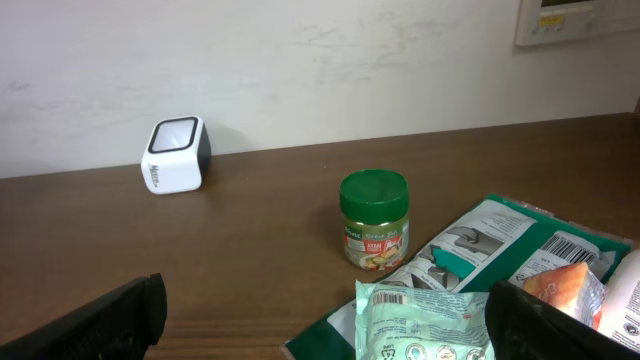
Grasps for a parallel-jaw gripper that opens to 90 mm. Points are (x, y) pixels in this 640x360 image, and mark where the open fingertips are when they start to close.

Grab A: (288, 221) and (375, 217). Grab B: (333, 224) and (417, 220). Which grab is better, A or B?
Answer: B

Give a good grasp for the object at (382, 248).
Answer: [[331, 211], [418, 209]]

